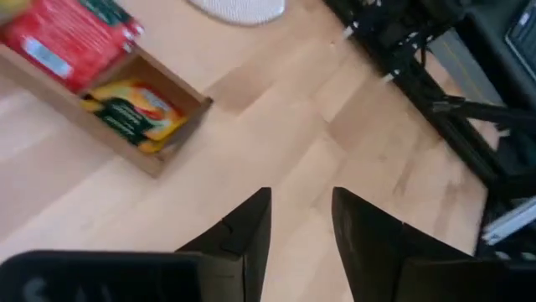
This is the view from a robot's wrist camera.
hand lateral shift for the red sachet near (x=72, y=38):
16.9 cm left.
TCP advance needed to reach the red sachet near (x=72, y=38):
13.6 cm.
